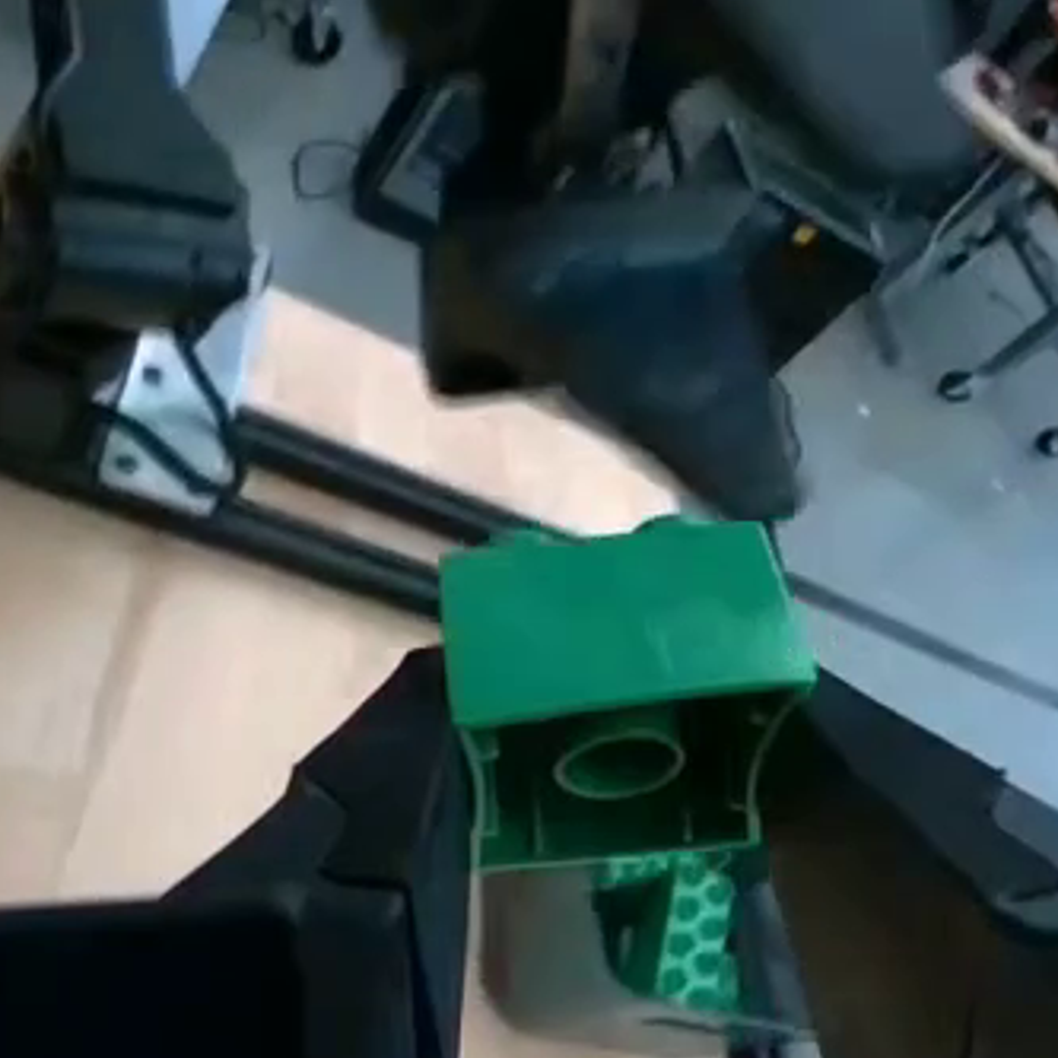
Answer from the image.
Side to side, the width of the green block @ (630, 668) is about 0.031m.
